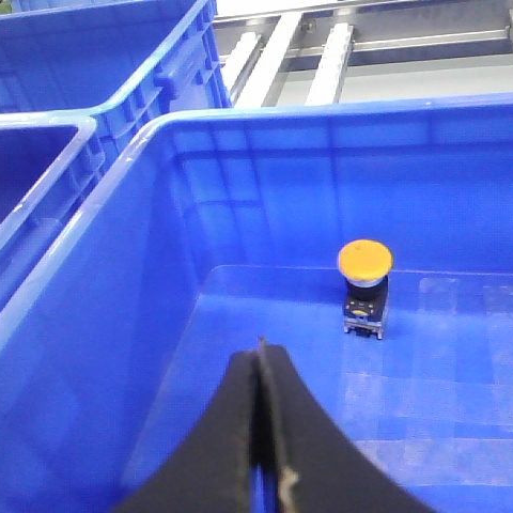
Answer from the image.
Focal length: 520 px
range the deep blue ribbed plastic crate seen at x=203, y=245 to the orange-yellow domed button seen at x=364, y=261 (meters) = 0.159
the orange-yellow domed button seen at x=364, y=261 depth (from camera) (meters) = 0.360
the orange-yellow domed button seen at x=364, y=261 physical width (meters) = 0.037
